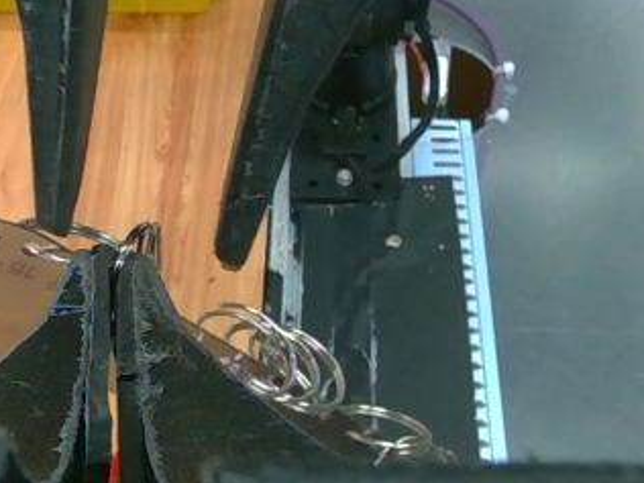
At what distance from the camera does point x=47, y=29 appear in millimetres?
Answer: 132
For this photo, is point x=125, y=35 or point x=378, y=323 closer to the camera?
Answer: point x=378, y=323
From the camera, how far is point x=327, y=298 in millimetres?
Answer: 551
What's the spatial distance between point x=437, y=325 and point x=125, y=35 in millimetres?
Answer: 324
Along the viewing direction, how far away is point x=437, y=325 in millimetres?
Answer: 544
